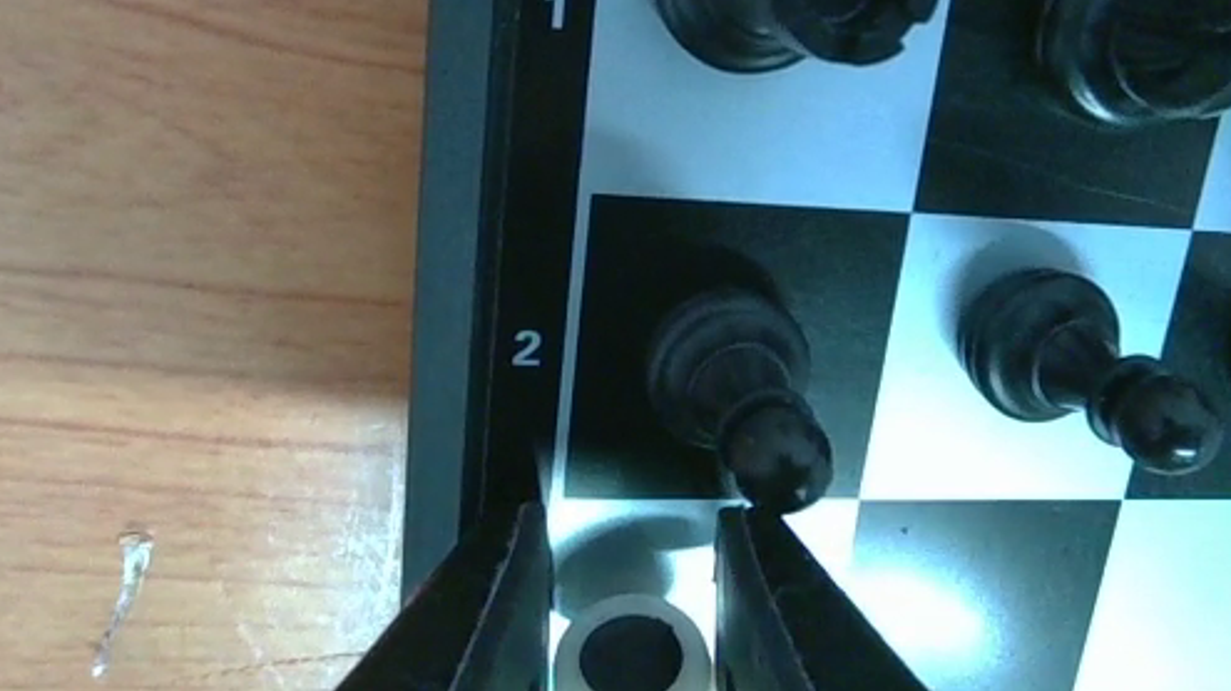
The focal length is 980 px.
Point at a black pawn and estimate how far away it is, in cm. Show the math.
Pixel: (1038, 339)
Endpoints: (989, 287), (1168, 474)
Size in the image = √((1168 − 989)² + (474 − 287)²) = 259 px
Actual size ≈ 2.4 cm
Depth = focal length × actual size / size in the image = 980 × 2.4 / 259 = 9.1 cm
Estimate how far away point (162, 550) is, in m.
0.109
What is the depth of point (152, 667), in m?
0.112
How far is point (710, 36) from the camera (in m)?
0.080
